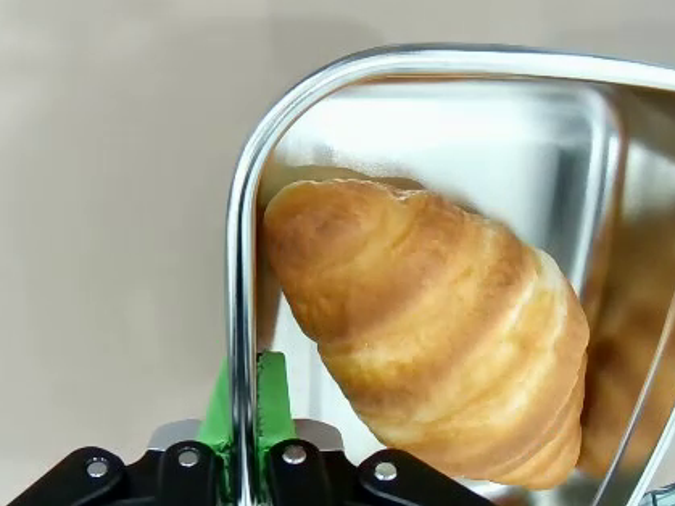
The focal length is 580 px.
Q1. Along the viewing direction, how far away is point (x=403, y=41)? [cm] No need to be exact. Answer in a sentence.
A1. Measured from the camera, point (x=403, y=41) is 29 cm away.

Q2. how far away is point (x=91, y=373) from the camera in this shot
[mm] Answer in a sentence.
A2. Seen from the camera, point (x=91, y=373) lies at a depth of 324 mm.

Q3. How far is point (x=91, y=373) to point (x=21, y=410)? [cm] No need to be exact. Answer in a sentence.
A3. Point (x=91, y=373) and point (x=21, y=410) are 6 cm apart.

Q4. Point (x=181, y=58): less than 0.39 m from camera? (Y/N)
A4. Y.

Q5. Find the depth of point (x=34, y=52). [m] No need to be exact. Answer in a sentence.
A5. Looking through the camera, point (x=34, y=52) is about 0.26 m away.

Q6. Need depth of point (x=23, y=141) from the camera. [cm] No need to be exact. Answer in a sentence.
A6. In this image, the depth of point (x=23, y=141) is roughly 27 cm.

